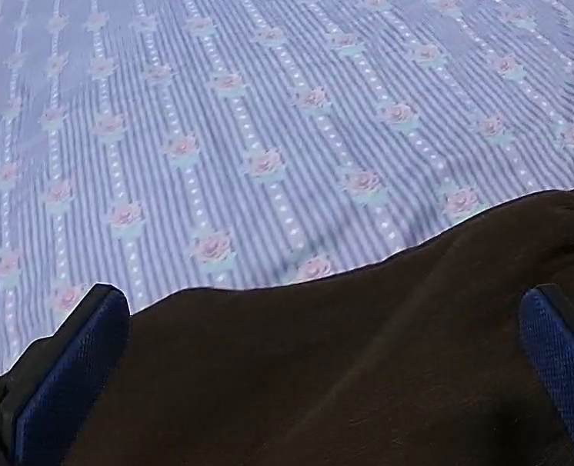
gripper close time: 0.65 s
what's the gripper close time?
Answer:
0.65 s
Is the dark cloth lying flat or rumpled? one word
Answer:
Rumpled
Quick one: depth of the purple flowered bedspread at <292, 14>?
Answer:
Approximately 0.390 metres.
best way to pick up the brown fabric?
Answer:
Pinch a raised fold and lift gently
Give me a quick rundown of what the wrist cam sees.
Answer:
A dark brown cloth fills the lower part of the view, lying over a light blue-purple striped fabric with pink roses and white dots. Two gripper fingers with blue pads show at the lower left and right edges. No other separate objects are visible.
